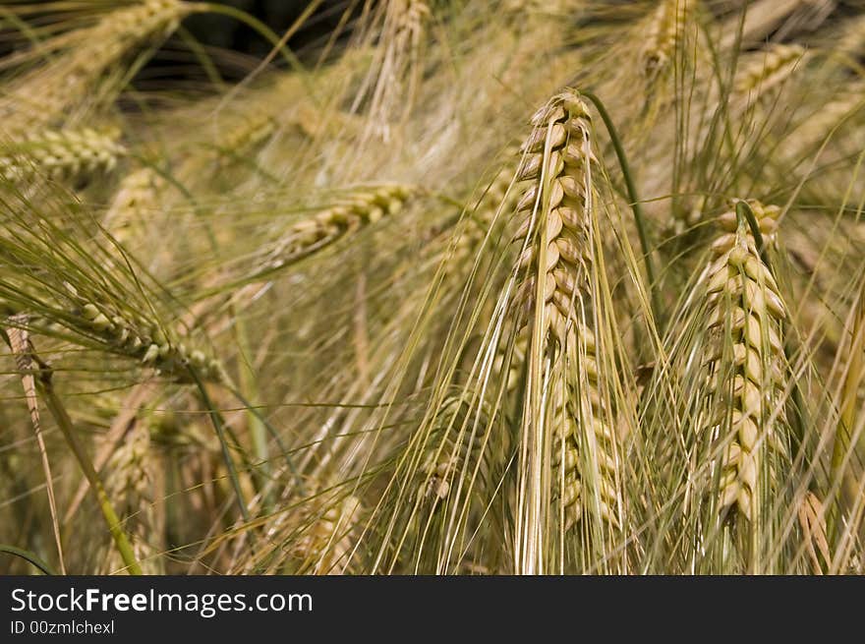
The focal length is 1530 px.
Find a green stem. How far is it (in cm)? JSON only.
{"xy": [632, 202], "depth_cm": 48.7}
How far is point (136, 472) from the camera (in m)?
0.553
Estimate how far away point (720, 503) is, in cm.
38.5
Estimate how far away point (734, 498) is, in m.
0.385
